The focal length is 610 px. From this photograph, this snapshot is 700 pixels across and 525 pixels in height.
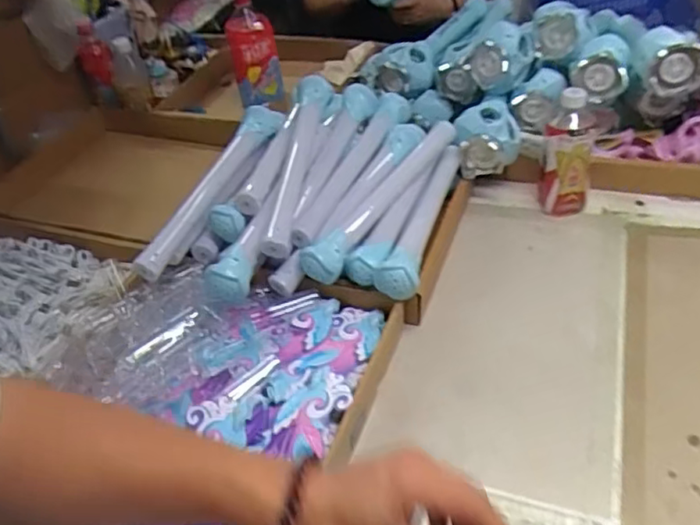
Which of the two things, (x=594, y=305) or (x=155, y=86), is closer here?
(x=594, y=305)

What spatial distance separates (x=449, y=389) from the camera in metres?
0.723

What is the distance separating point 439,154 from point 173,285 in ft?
1.379

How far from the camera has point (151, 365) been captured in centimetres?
67.1

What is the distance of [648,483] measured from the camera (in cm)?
59.2

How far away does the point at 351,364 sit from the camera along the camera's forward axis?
70.2cm

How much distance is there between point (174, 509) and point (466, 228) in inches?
25.77

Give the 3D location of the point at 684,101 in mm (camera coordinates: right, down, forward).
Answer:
(510, -246, 933)

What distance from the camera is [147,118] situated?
114.2cm

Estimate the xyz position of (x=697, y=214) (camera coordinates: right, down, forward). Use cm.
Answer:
(49.8, -6.9, 87.8)

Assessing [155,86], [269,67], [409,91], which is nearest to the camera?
[409,91]

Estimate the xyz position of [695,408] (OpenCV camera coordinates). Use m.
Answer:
(0.367, 0.155, 0.649)

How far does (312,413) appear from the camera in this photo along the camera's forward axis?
63.7 centimetres

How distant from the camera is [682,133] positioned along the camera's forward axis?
904 mm

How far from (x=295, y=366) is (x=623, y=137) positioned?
2.013 feet

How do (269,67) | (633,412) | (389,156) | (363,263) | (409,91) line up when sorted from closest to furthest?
(633,412)
(363,263)
(389,156)
(409,91)
(269,67)

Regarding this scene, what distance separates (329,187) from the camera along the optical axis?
821 mm

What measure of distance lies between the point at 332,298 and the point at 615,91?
0.498 m

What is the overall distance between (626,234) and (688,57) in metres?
0.244

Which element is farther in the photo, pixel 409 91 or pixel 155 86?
pixel 155 86

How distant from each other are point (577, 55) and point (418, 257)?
43.7 centimetres

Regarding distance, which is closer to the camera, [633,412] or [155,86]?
[633,412]

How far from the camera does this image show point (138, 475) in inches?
13.85
